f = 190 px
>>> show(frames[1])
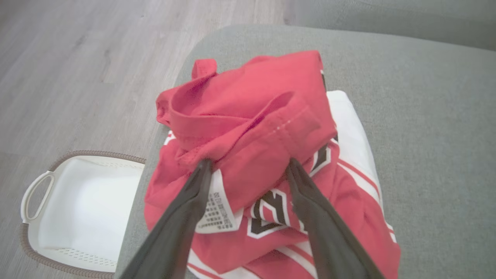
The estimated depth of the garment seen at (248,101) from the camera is 4.2 in.
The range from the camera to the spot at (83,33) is 34.0 in.
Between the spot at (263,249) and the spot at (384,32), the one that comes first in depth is the spot at (263,249).
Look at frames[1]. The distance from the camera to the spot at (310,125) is 3.8 in.
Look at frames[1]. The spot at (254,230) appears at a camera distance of 4.4 in.
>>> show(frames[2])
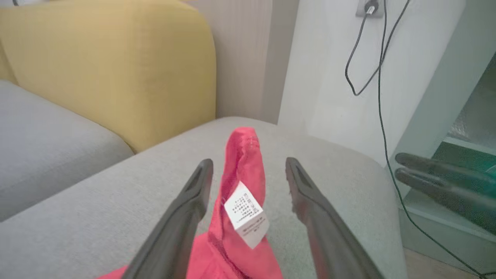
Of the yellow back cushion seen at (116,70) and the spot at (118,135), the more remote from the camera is the spot at (118,135).
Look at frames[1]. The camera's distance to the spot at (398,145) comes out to 7.4 in.
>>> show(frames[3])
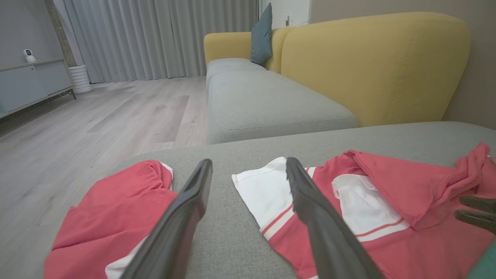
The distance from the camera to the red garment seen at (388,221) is 9.1 in.
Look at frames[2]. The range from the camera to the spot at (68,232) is 8.4 in.
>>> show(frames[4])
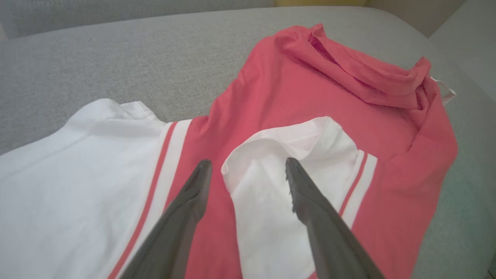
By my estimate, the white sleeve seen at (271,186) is 5.3 in from the camera.
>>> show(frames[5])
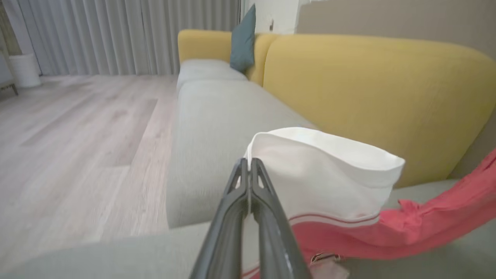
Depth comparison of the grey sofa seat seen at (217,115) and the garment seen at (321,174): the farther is the grey sofa seat.
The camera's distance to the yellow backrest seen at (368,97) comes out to 22.7 in.
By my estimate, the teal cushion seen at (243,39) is 60.9 in from the camera.
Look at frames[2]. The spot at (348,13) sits 24.7 in from the camera.
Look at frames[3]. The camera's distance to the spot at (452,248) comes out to 7.9 in.
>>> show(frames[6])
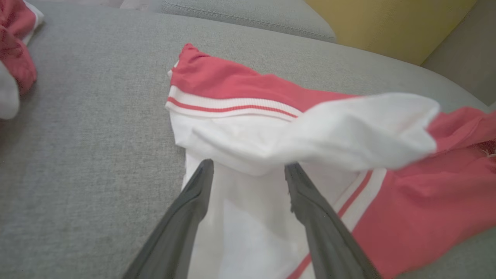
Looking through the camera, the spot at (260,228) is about 4.3 in away.
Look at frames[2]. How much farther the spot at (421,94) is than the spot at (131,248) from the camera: 15.6 in.
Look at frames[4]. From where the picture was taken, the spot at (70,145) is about 4.9 in away.
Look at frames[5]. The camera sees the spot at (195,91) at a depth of 40.7 in.
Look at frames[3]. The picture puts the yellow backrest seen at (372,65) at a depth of 26.4 in.
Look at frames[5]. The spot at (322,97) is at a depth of 30.7 in.
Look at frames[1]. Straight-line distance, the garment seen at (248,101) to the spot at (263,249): 3.4 in.
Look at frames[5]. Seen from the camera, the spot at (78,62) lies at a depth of 108.4 in.
